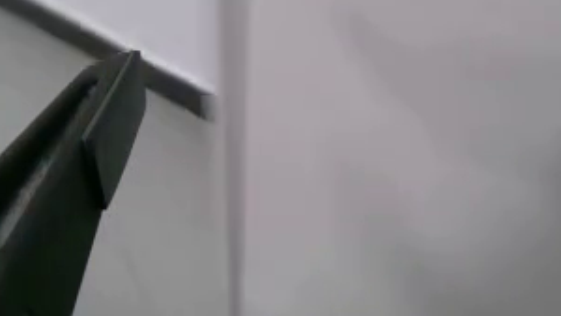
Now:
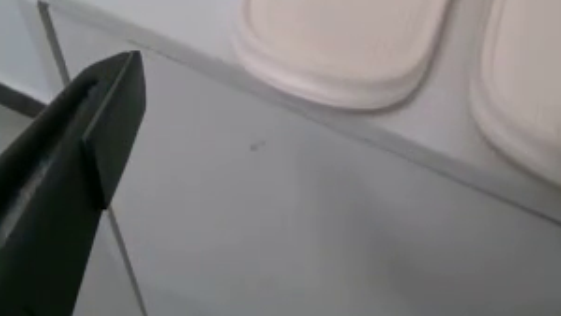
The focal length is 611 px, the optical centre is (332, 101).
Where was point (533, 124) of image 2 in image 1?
out of view
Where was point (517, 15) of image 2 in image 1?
out of view
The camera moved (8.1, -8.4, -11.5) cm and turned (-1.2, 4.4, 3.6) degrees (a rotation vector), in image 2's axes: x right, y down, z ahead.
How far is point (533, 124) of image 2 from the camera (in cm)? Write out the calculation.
Same point in image 1: out of view, so can't triangulate
Depth by eye ≈ 20.7 cm
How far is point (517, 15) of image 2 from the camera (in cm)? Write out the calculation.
Same point in image 1: out of view, so can't triangulate
Depth by eye ≈ 23.1 cm
